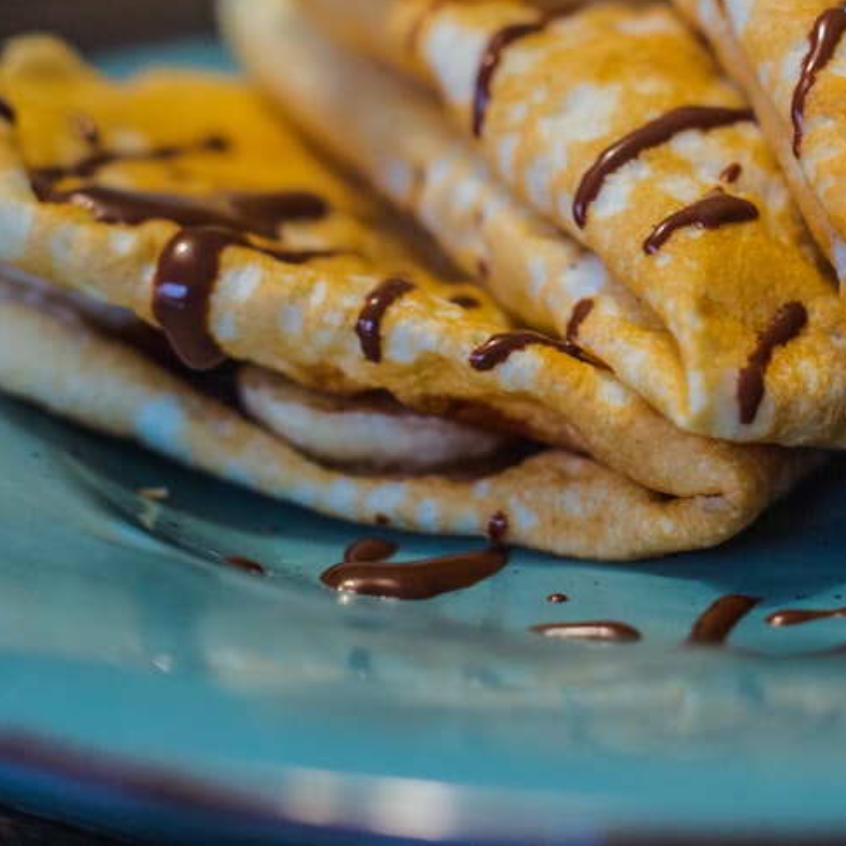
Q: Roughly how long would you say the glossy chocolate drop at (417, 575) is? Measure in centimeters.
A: ~1.7 centimeters
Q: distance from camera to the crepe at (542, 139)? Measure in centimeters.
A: ~23.7 centimeters
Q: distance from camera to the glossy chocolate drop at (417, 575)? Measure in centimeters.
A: ~21.6 centimeters
